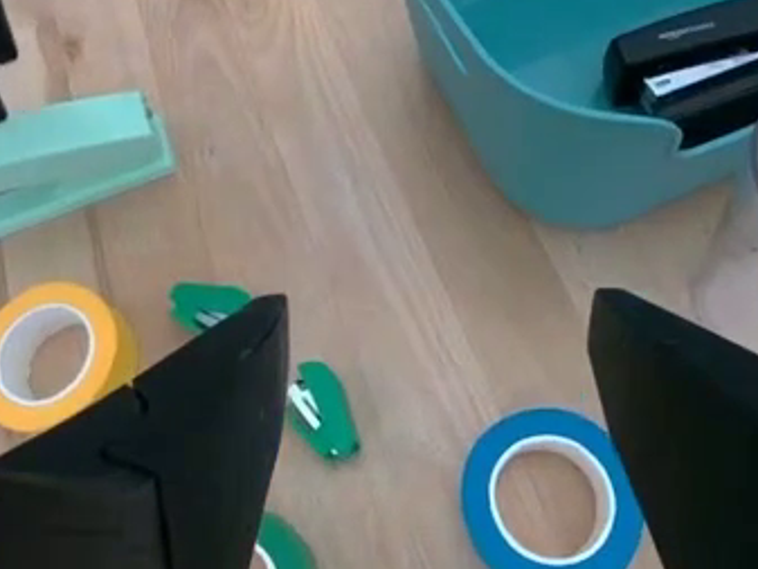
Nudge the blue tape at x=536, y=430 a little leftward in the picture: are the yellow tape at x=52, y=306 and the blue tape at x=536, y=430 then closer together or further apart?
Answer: closer together
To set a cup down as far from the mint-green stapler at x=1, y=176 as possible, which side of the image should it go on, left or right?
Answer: right
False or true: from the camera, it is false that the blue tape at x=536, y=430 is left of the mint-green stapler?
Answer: true
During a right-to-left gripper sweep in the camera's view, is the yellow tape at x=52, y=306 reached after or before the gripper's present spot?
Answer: after
